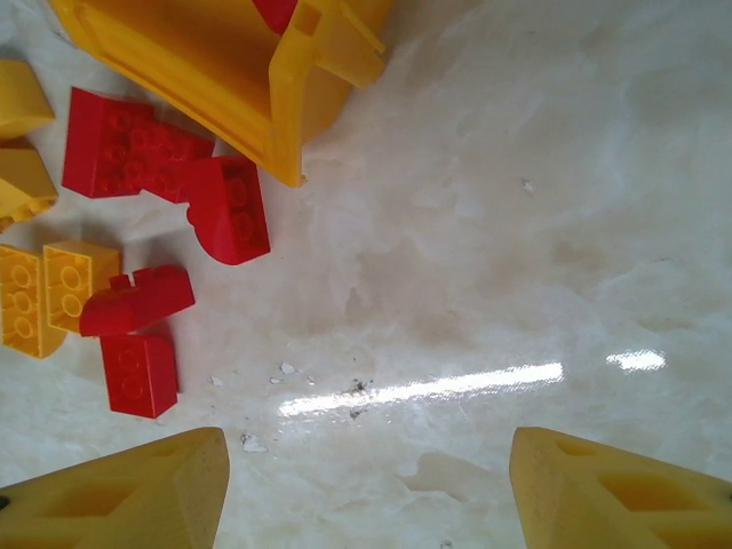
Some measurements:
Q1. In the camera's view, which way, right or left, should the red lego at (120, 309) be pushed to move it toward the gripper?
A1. Right

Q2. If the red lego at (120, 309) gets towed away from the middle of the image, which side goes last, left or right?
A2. Right

